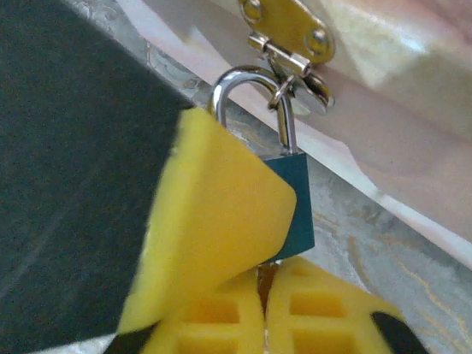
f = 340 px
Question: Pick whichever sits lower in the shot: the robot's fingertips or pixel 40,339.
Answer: pixel 40,339

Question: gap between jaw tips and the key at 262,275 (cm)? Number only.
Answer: 1.5

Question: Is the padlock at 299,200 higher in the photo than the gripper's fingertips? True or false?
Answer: true

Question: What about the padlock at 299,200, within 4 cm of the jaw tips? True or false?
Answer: true

